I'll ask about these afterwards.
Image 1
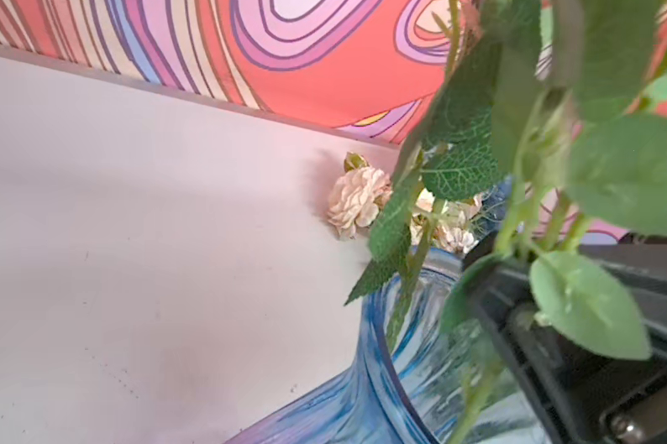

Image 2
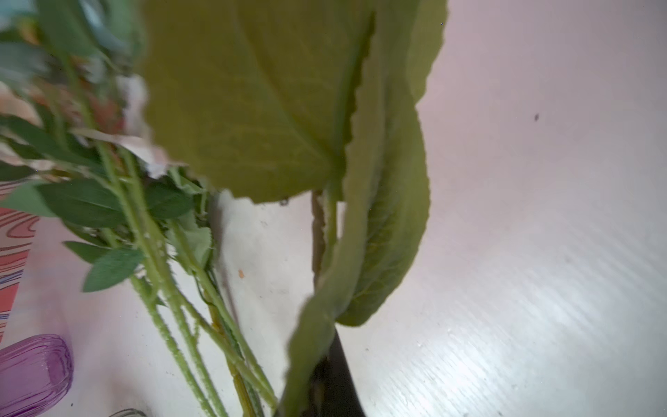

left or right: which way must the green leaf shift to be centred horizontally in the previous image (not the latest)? Left.
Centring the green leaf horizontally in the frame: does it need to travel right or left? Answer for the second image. Right.
